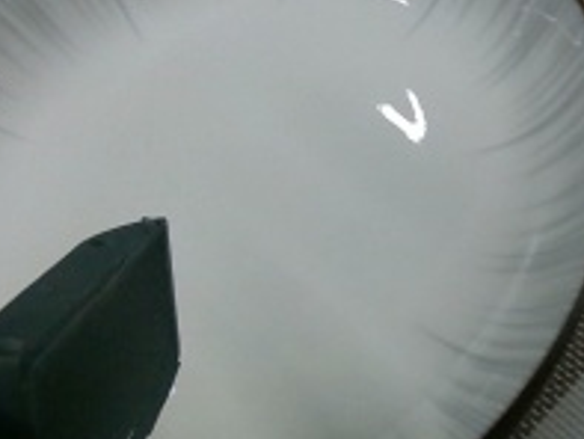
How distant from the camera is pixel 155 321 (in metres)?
0.087

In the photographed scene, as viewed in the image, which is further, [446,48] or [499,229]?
[446,48]

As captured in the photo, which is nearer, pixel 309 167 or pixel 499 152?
pixel 499 152

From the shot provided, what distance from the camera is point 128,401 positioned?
0.267 feet

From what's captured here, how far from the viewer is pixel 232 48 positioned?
21.0cm

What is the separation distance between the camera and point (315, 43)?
0.199m

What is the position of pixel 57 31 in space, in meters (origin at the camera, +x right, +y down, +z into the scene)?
(-0.075, -0.061, 0.219)

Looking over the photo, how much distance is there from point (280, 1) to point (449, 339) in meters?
0.122

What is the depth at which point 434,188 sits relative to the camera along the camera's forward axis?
169mm

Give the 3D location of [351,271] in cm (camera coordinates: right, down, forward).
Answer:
(1.6, 1.3, 16.7)

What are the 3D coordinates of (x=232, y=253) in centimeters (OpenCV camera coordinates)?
(-1.6, 0.9, 18.1)

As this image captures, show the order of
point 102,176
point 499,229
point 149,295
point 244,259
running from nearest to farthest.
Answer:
point 149,295, point 499,229, point 244,259, point 102,176

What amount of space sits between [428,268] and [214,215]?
0.210 ft

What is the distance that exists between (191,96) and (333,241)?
7.2cm

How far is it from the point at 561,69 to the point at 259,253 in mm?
92

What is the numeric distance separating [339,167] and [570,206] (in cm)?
6.5

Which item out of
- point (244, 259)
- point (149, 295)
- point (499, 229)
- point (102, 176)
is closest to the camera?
point (149, 295)

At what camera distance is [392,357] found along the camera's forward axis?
0.501 feet

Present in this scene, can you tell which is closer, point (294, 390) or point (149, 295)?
point (149, 295)

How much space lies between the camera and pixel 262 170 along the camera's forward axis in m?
0.189

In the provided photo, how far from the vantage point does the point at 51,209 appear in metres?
0.207

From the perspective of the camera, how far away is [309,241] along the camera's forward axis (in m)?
0.175
